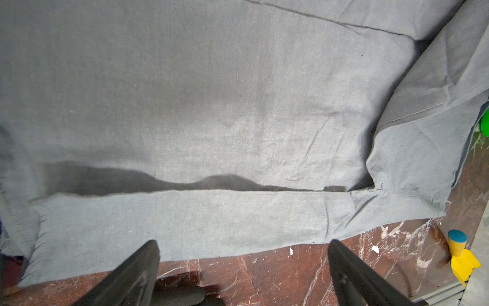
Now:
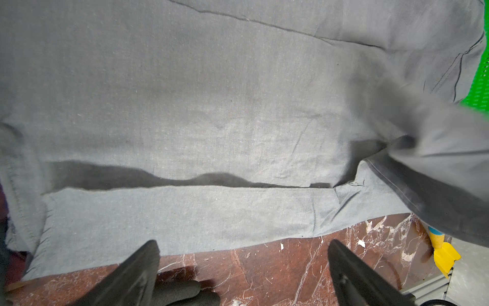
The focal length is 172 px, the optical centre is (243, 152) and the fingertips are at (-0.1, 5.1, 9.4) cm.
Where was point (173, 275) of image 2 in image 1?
[177, 280]
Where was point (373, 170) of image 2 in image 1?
[393, 173]
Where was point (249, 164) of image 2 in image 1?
[259, 165]
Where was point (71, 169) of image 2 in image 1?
[65, 171]
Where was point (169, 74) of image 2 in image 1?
[172, 65]
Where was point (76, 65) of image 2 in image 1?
[67, 55]
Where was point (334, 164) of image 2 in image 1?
[351, 166]
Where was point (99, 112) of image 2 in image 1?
[94, 108]
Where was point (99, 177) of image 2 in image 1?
[96, 179]
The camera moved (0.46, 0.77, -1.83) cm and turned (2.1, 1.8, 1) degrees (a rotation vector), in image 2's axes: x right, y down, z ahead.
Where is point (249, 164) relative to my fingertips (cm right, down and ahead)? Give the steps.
In image 1: (259, 165)
Lens distortion: small
With the camera's turn undone = (259, 165) rotated by (-2.1, -1.8, -1) degrees = (254, 171)
Parallax in y = 171 - 164 = 7 px, too small to triangulate
Depth: about 20.6 cm
Right of the camera: about 0.8 cm
Down from the camera: about 1.3 cm
From the fingertips = (right, down, depth) - fingertips = (0.8, 1.3, 20.6) - (-0.1, 5.1, 9.4) = (0.9, -3.8, 11.2) cm
Would the fingertips close on that exact spot? no
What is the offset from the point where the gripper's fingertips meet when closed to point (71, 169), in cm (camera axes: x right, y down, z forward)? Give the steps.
In image 1: (65, 171)
Lens distortion: small
With the camera's turn undone = (65, 171) rotated by (-2.1, -1.8, -1) degrees = (53, 181)
Parallax in x = 53 - 71 = -18 px
Pixels from centre = 53 - 243 = -190 px
Depth = (focal length * move right - pixels from centre * move ahead) / parallax = (172 * 0.46 - (-190) * (-1.83)) / (-18) = (79.12 - 347.7) / (-18) = -268.58 / (-18) = 14.9 cm
Right of the camera = (x - centre x) * depth / focal length = (71 - 243) * 14.9 / 172 = -14.9 cm
Down from the camera = (y - centre y) * depth / focal length = (169 - 152) * 14.9 / 172 = 1.5 cm
From the fingertips = (right, down, depth) - fingertips = (-14.9, 1.5, 14.9) - (-0.1, 5.1, 9.4) = (-14.8, -3.6, 5.5) cm
Would the fingertips close on that exact spot? no
